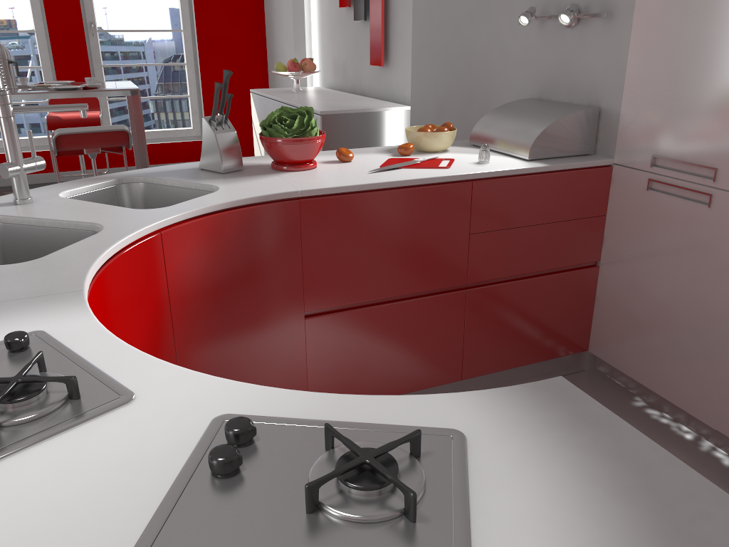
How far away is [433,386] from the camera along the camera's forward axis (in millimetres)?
2325

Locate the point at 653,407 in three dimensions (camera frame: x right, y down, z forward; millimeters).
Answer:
(1084, 500, 2364)

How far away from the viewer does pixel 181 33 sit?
20.3 ft

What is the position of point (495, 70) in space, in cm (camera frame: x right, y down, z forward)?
(60, -93, 289)

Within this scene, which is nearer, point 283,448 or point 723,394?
point 283,448

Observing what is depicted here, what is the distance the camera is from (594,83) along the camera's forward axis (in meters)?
2.35

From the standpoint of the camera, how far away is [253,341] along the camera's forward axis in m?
1.95

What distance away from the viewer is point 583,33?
236 cm

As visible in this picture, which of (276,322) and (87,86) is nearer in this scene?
(276,322)

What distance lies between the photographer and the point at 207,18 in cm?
612

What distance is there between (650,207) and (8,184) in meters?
5.73

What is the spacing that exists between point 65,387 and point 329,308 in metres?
1.29

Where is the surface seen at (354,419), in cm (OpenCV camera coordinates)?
(-1, 18, 76)

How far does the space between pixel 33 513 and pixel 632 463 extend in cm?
61

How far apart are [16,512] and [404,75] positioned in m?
3.94

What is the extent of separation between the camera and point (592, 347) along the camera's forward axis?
8.40 ft

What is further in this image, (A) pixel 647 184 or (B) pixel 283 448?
(A) pixel 647 184

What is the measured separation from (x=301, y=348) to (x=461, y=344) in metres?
0.62

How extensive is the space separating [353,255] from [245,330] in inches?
16.2

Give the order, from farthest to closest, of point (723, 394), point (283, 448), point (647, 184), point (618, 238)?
point (618, 238)
point (647, 184)
point (723, 394)
point (283, 448)

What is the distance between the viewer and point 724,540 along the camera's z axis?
0.57m

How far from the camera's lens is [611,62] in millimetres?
2252

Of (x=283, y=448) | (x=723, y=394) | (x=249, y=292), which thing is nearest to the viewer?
(x=283, y=448)
